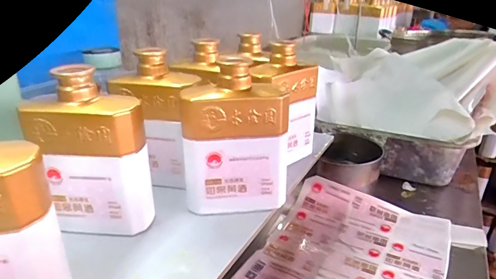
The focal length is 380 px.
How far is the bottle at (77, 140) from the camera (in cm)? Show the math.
Endpoints: (86, 64), (86, 233)
Actual span ~ 16.7 cm
Span in pixels = 233 - 64 = 169 px
Distance from the camera = focal length * actual span / span in pixels = 380 * 16.7 / 169 = 37.6 cm
